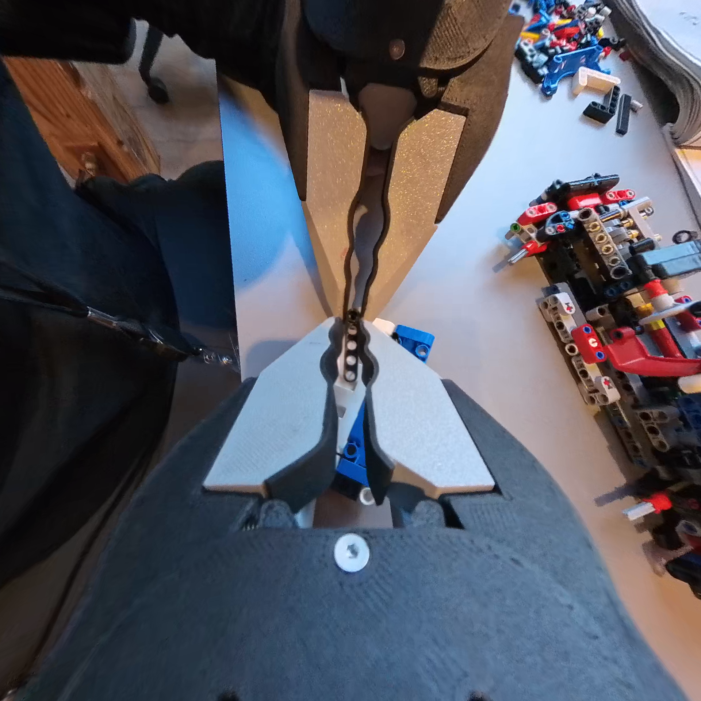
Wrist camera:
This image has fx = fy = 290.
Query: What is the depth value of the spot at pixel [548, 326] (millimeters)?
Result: 196
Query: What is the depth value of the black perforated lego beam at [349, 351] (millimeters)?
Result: 145
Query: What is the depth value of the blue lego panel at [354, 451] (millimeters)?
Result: 147
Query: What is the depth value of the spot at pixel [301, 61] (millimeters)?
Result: 115
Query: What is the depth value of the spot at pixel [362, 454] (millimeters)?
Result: 146
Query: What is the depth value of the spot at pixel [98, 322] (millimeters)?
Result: 162
